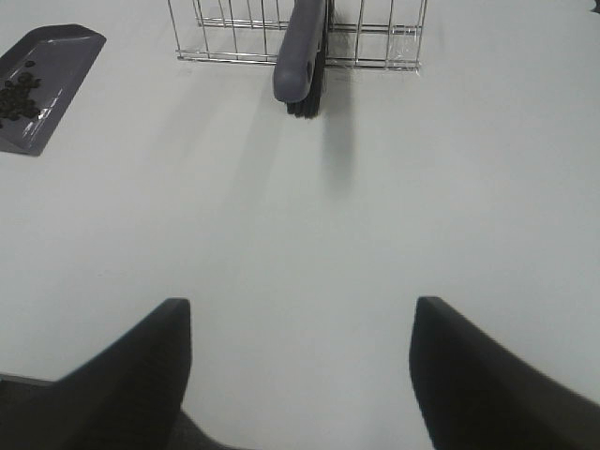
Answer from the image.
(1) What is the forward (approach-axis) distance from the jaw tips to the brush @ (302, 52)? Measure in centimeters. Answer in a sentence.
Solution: Moving straight along its axis, the tool tip reaches the level of the brush @ (302, 52) after 28.0 cm.
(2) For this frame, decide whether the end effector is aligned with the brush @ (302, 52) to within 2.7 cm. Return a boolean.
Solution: False
